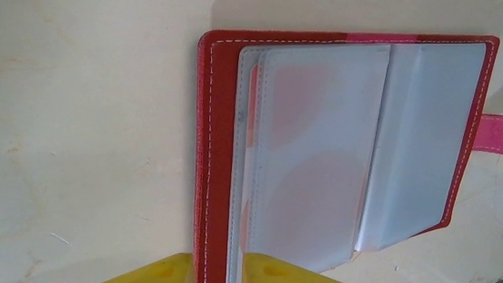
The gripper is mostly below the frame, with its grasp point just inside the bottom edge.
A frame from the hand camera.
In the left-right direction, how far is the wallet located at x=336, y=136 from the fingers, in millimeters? 44 mm to the right
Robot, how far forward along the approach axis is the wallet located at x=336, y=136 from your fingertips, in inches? 2.1 in
